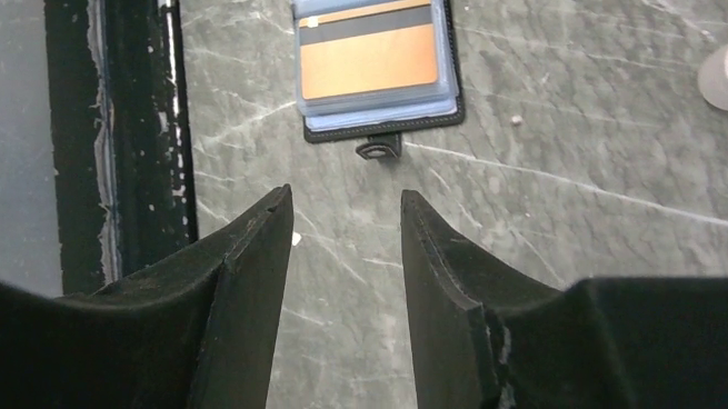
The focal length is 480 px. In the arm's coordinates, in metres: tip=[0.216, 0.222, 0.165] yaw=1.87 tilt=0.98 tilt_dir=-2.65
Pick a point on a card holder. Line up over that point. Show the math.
Card holder: at (371, 2)
Where the gripper would land: (424, 191)
Offset right in the picture ≈ -0.029 m
Offset up in the picture ≈ 0.118 m
Picture right, in the arm's axes = (cos(yaw), sin(yaw)) = (cos(1.87), sin(1.87)) = (-0.295, 0.956)
Picture up, in the arm's axes = (-sin(yaw), cos(yaw)) = (-0.956, -0.295)
Move = offset right · picture right + offset up · picture up = -0.029 · (-0.295, 0.956) + 0.118 · (-0.956, -0.295) = (-0.104, -0.063) m
Target = tip + move = (0.216, 0.222) + (-0.104, -0.063) = (0.112, 0.159) m
Length of the move = √((-0.104)² + (-0.063)²) = 0.122 m
Lined up before moving (within 0.02 m)? 0.122 ≥ 0.02, so no
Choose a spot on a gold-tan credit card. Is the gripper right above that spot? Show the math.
Gold-tan credit card: at (368, 45)
Where the gripper would land: (424, 191)
Offset right in the picture ≈ -0.031 m
Offset up in the picture ≈ 0.090 m
Picture right, in the arm's axes = (cos(yaw), sin(yaw)) = (cos(1.87), sin(1.87)) = (-0.295, 0.956)
Picture up, in the arm's axes = (-sin(yaw), cos(yaw)) = (-0.956, -0.295)
Move = offset right · picture right + offset up · picture up = -0.031 · (-0.295, 0.956) + 0.090 · (-0.956, -0.295) = (-0.077, -0.056) m
Target = tip + move = (0.216, 0.222) + (-0.077, -0.056) = (0.139, 0.166) m
Length of the move = √((-0.077)² + (-0.056)²) = 0.095 m
Lined up (within 0.02 m)? 0.095 ≥ 0.02, so no
